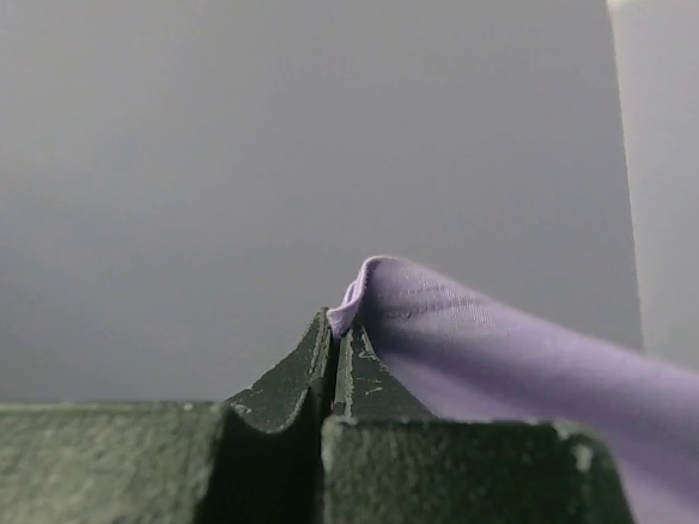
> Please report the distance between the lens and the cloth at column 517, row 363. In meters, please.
0.170 m
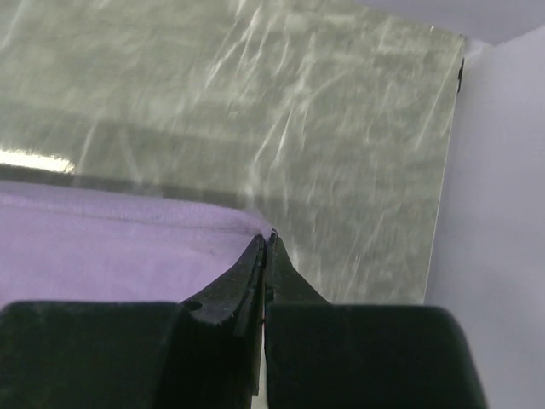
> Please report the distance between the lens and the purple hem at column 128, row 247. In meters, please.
0.189 m
